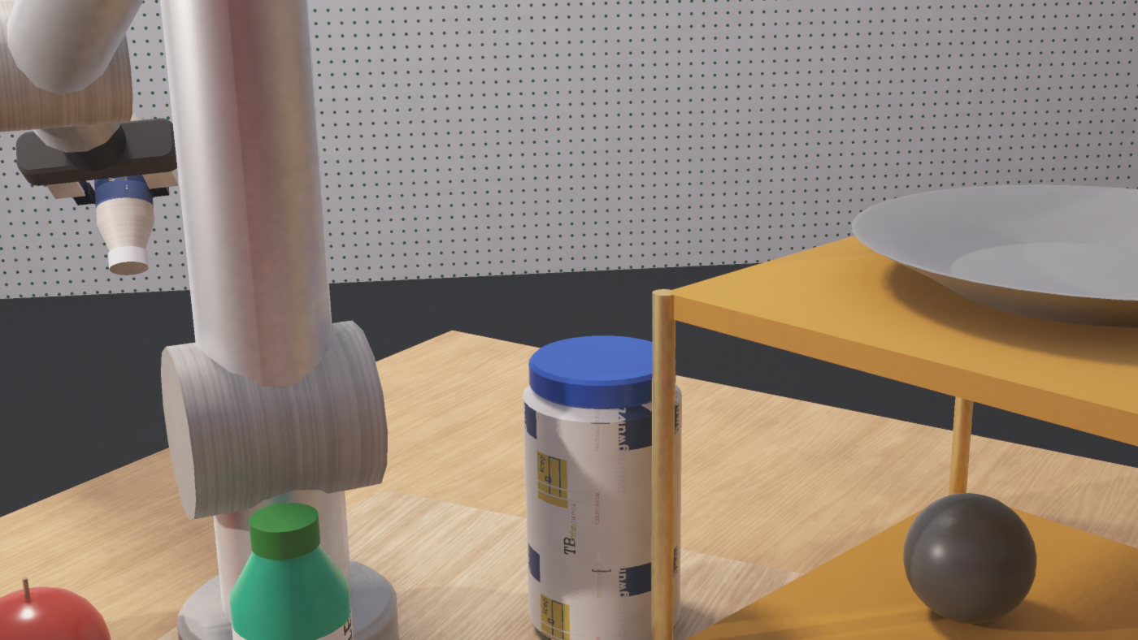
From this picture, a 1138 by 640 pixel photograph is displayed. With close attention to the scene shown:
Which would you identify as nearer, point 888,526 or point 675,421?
point 675,421

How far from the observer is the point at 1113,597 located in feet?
2.449

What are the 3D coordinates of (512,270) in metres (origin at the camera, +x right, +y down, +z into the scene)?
(-0.168, -0.148, 4.123)

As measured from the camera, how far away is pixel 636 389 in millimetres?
680

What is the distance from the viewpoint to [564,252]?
4.127 m

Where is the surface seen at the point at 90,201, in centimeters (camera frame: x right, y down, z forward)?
(-38.3, -9.5, 111.2)

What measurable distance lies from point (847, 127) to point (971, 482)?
3.317m

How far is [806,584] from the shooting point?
2.512ft

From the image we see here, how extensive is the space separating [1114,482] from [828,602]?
0.935 feet

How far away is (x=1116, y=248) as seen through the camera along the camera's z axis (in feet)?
2.268

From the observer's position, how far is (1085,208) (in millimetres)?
724

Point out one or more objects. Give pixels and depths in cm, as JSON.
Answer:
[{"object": "ball", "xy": [970, 558], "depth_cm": 68.9}]

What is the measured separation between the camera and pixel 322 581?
23.86 inches

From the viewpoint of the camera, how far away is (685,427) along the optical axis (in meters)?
1.026

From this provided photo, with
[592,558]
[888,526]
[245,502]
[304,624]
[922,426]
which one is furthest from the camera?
[922,426]

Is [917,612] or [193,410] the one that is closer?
[193,410]

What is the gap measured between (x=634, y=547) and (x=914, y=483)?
11.70 inches
